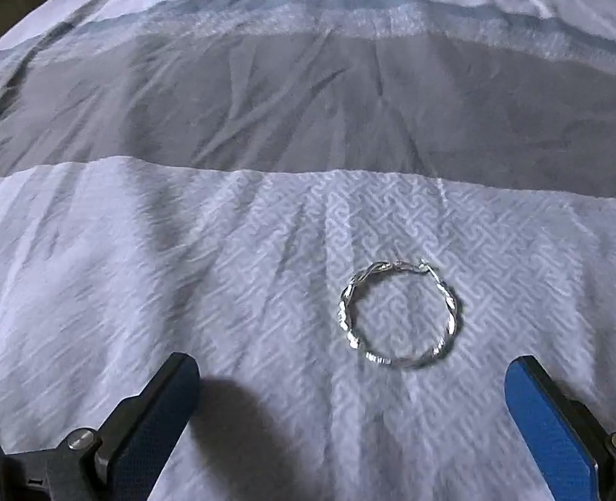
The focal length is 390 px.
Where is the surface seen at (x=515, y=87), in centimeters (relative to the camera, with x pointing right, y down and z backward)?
(12.8, -10.4, -20.6)

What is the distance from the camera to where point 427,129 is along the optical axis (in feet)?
0.599

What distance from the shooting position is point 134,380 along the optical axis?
0.119 metres

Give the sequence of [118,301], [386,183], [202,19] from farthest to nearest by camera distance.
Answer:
[202,19]
[386,183]
[118,301]

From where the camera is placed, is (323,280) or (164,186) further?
(164,186)

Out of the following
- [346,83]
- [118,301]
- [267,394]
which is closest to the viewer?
[267,394]

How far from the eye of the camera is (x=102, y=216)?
0.534 ft

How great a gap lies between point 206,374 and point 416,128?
0.483ft

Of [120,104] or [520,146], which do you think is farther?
[120,104]

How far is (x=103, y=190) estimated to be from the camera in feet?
0.566

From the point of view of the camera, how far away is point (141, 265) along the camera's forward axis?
14.6 centimetres

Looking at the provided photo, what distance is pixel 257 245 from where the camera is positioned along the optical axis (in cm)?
14.9

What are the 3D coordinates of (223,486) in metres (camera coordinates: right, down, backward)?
(-0.026, 0.069, -0.099)

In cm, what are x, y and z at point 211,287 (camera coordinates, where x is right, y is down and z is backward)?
(-3.5, 1.3, -13.9)

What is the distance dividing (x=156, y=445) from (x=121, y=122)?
187 mm

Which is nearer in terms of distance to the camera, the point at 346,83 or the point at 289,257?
the point at 289,257

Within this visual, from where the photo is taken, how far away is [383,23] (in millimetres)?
268

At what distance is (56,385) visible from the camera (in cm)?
11.8

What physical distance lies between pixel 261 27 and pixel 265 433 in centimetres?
28.8

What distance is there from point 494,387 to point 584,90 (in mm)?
228

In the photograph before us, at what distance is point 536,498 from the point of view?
87 millimetres

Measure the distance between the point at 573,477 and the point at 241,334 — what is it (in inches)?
4.14

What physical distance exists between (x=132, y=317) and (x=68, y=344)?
0.101 feet
